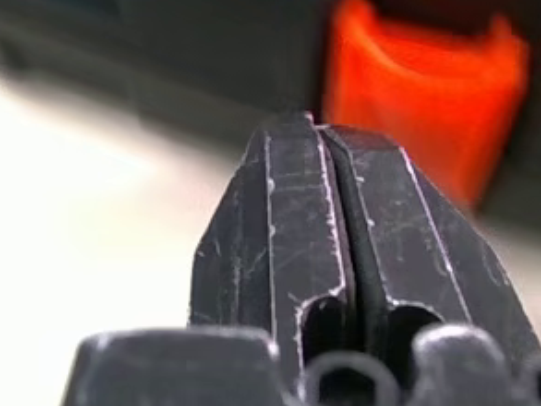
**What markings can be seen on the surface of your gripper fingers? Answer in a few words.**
Light scratches and worn edges

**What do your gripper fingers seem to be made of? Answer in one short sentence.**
They look like dark-coated metal or hard plastic.

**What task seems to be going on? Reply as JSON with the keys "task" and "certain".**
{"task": "unclear; the gripper is closed with a blurry orange object in the background", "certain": false}

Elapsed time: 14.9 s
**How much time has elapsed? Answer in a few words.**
14.9 s

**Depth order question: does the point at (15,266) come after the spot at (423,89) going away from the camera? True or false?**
True.

